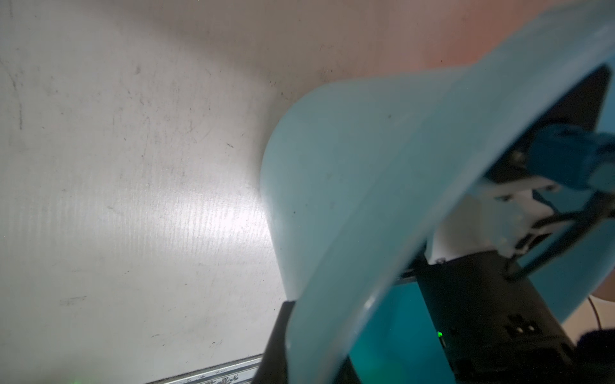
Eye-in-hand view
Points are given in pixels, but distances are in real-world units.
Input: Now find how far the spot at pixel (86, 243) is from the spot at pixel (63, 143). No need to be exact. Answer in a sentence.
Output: The straight-line distance between the spot at pixel (63, 143) and the spot at pixel (86, 243) is 3 in.
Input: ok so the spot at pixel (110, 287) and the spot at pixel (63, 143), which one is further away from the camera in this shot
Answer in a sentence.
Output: For the spot at pixel (110, 287) versus the spot at pixel (63, 143), the deeper object is the spot at pixel (110, 287).
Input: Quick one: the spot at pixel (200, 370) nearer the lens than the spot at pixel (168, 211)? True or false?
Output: false
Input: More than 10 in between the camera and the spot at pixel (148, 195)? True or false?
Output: false
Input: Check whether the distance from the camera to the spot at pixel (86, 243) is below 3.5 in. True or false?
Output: false
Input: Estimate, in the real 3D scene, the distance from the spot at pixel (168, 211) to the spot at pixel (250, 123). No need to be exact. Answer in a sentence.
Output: The spot at pixel (168, 211) and the spot at pixel (250, 123) are 4 in apart.
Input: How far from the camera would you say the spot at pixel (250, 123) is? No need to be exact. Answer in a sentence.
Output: Looking through the camera, the spot at pixel (250, 123) is about 8 in away.
